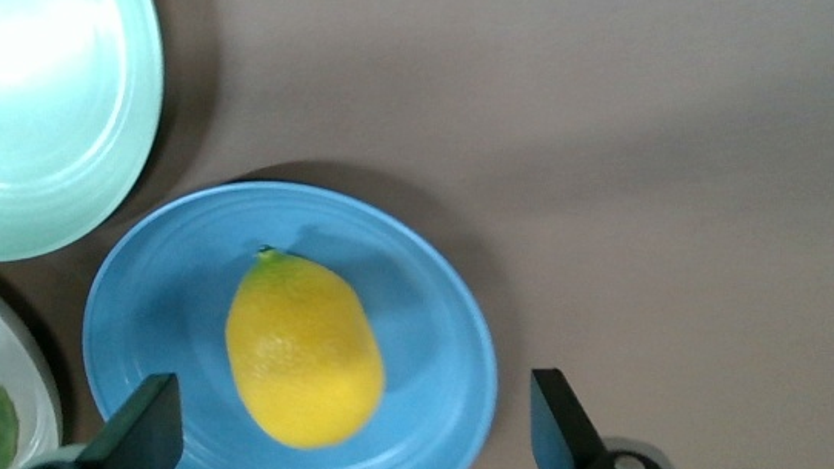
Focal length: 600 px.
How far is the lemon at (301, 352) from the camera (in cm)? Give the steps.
Real size: about 8.6 cm
Opposite edges: (262, 251), (336, 442)
Size in pixels = sqrt((336 - 262)^2 + (442 - 251)^2) = 205 px
Depth = focal length * real size / size in pixels = 600 * 8.6 / 205 = 25.2 cm
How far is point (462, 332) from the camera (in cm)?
27.7
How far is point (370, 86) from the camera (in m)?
0.263
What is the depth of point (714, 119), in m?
0.253
